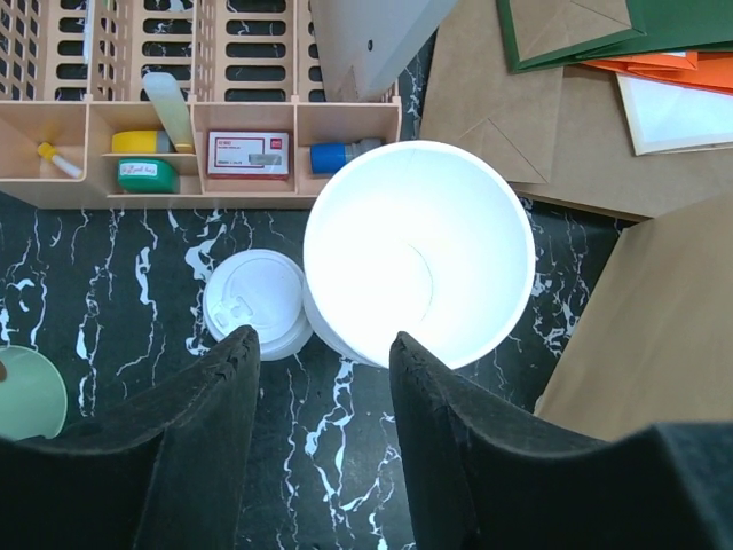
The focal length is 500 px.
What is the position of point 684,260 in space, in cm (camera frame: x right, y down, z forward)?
(22.8, -1.0, 37.1)

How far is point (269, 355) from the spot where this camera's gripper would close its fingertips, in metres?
0.27

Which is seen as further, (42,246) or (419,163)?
(42,246)

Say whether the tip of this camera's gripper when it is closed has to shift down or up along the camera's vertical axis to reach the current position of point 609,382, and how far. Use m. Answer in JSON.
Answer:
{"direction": "down", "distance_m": 0.063}

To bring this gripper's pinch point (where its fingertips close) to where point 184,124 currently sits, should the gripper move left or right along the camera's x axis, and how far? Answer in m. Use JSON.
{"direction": "left", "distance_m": 0.128}

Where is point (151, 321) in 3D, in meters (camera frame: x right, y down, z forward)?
(-0.196, 0.042, 0.437)

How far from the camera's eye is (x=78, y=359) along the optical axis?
426 millimetres

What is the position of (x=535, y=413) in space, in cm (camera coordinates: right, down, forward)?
(15.5, 12.7, 46.7)

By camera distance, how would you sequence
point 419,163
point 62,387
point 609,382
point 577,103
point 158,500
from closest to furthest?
point 158,500
point 419,163
point 609,382
point 62,387
point 577,103

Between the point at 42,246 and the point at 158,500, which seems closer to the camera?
the point at 158,500

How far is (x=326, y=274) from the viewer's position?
0.19 meters

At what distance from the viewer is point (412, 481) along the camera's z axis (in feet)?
0.32

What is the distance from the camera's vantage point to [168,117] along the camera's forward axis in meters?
0.36

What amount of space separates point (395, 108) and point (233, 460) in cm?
34.2

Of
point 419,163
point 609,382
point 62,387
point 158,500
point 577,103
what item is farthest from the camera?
point 577,103

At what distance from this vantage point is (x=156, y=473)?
0.196 feet

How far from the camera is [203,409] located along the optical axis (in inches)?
3.29

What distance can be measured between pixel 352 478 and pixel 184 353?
0.618ft

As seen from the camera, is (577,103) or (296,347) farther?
(577,103)

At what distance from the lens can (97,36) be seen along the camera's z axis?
15.06 inches

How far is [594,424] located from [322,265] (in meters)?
0.29

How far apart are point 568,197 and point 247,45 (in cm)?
33.4

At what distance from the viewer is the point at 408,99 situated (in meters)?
0.49

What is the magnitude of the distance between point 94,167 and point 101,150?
0.02 meters

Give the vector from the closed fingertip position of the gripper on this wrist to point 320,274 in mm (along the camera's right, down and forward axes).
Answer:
(-4, -19, 35)

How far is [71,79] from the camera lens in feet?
1.48

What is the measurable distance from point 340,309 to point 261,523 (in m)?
0.33
